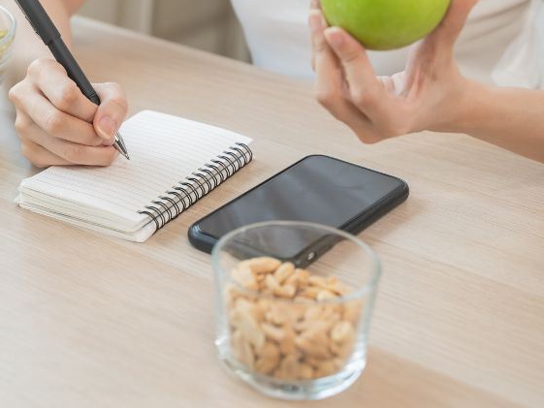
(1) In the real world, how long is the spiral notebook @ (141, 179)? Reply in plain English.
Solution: The longest side of the spiral notebook @ (141, 179) is approximately 14.5 cm.
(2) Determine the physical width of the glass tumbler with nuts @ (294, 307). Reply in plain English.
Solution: For the glass tumbler with nuts @ (294, 307), the width is 8.9 cm.
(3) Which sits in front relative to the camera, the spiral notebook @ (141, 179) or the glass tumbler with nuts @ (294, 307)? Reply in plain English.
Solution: When the spiral notebook @ (141, 179) and the glass tumbler with nuts @ (294, 307) are compared by distance to the camera, the closer is the glass tumbler with nuts.
